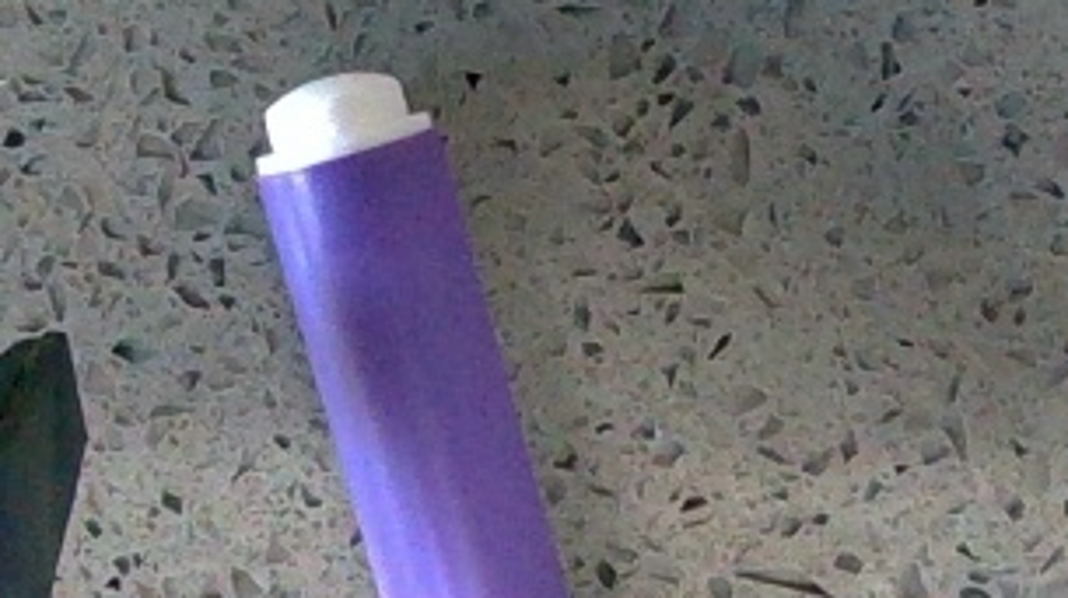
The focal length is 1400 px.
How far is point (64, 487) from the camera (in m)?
0.101
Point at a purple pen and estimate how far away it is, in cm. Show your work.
Pixel: (358, 201)
Endpoints: (366, 531), (535, 484)
Span in pixels = sqrt((535 - 366)**2 + (531 - 484)**2) = 175 px
True span ~ 1.5 cm
Distance from the camera = focal length * true span / span in pixels = 1400 * 1.5 / 175 = 12.0 cm
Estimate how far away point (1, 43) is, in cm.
12.9
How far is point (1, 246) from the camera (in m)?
0.129
